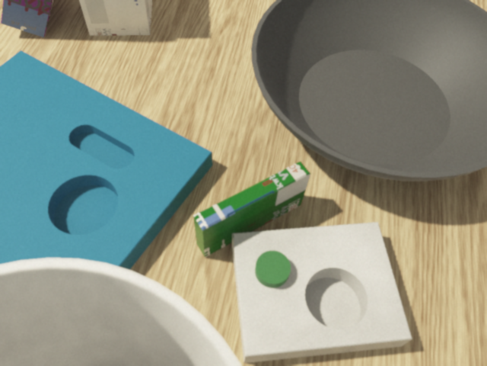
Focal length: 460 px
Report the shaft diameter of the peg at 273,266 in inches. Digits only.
0.7
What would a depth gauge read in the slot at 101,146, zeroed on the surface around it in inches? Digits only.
0.3
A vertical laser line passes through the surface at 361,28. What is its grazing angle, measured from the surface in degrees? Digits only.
46
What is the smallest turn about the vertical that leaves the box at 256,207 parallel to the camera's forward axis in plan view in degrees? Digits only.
54
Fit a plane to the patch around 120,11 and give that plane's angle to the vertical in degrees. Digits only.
0
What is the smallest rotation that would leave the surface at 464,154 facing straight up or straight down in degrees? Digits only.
47
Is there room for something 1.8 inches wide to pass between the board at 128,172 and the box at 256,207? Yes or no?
No.
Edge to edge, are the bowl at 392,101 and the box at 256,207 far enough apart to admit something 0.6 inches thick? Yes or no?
No.
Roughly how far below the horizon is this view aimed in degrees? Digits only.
58
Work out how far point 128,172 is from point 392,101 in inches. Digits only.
7.4
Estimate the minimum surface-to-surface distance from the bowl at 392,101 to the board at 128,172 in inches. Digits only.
1.7
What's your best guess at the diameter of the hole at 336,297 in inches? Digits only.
1.3
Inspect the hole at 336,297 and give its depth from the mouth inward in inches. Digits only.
0.6
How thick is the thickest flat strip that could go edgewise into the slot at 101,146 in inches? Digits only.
0.7
